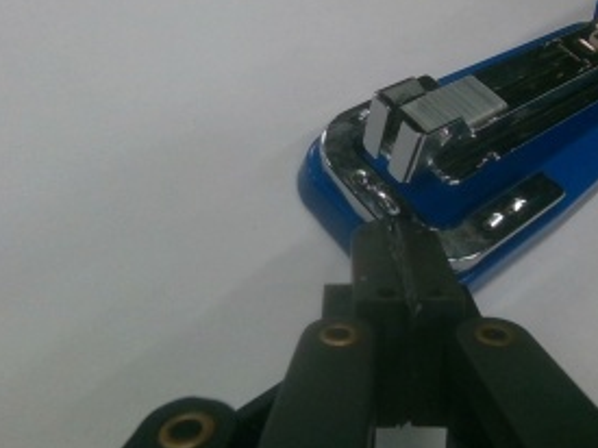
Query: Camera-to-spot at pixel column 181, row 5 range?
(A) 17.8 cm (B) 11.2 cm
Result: A
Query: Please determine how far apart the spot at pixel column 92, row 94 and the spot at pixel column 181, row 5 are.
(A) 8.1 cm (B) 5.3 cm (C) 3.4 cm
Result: B
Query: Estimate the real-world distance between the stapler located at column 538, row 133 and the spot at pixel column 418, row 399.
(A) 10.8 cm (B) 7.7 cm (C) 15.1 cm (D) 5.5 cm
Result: B
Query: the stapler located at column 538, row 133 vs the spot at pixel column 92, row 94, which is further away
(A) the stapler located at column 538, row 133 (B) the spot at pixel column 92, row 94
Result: B
